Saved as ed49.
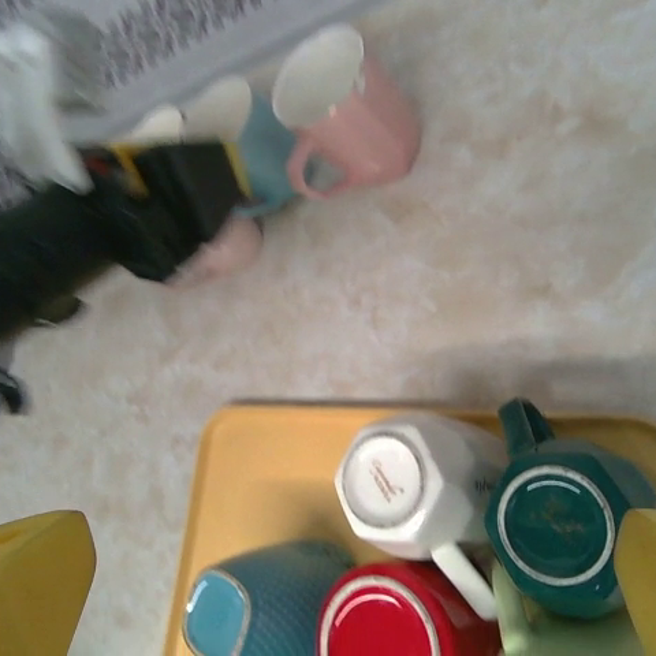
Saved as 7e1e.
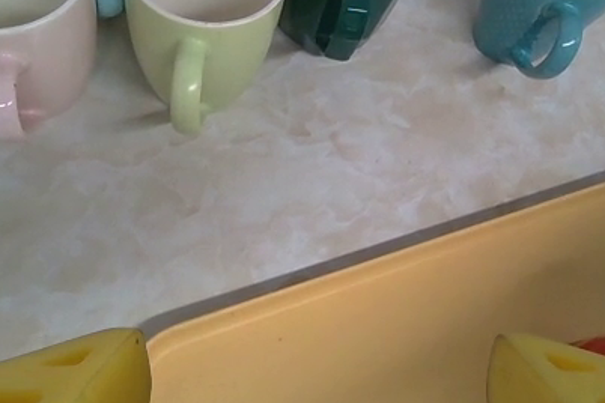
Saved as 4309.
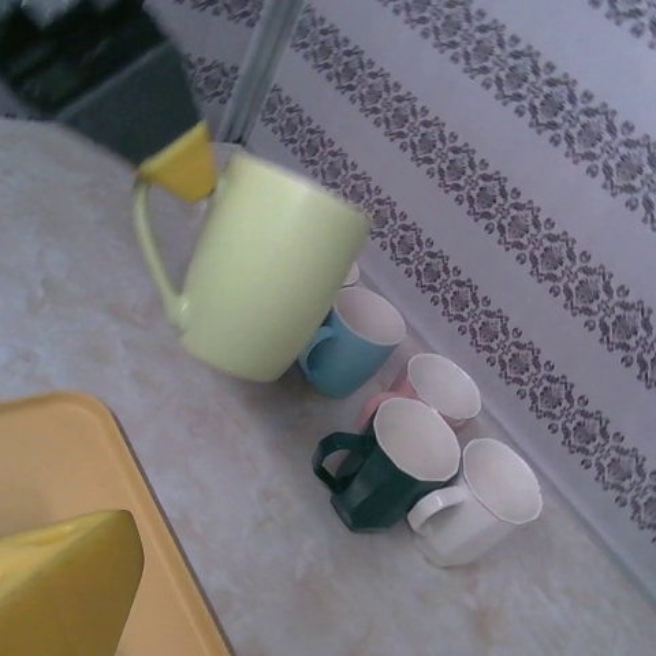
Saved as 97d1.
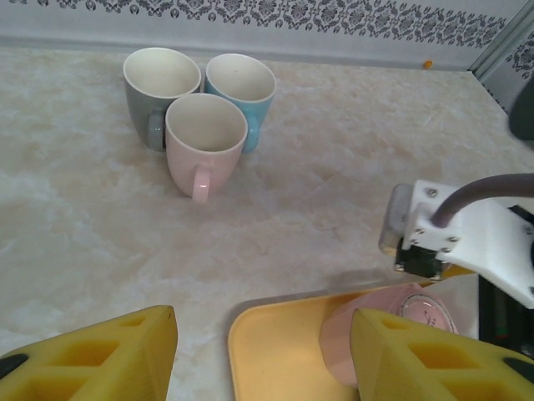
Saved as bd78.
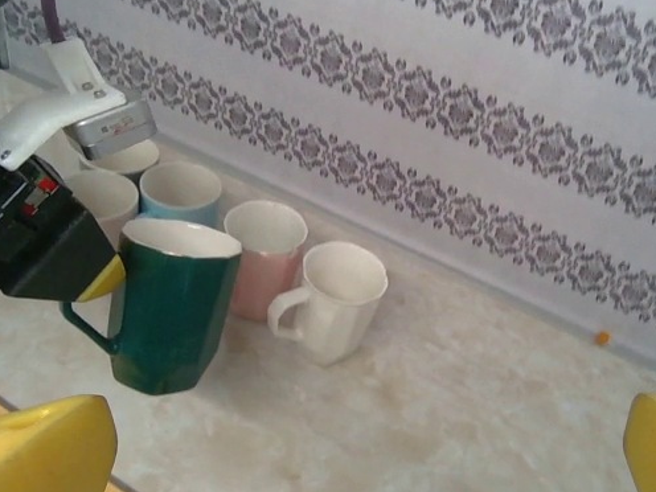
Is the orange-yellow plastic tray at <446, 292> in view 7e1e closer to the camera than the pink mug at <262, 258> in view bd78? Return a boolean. True
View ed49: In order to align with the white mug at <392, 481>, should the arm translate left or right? Right.
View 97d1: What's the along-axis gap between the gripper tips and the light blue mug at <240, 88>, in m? 0.363 metres.
